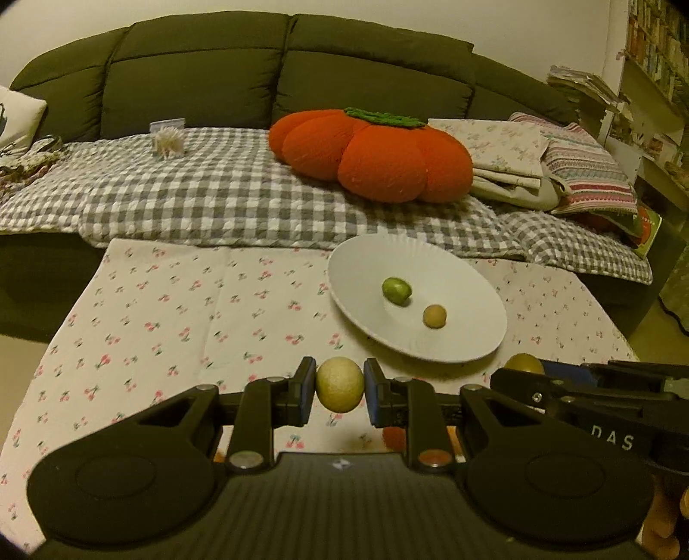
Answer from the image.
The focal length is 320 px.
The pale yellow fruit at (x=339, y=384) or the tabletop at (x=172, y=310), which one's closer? The pale yellow fruit.
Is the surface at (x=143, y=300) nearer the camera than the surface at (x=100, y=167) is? Yes.
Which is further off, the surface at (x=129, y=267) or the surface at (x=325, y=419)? The surface at (x=129, y=267).
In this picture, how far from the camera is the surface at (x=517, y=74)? 0.830 m.
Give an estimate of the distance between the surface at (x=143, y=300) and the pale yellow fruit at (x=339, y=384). 0.290 m.
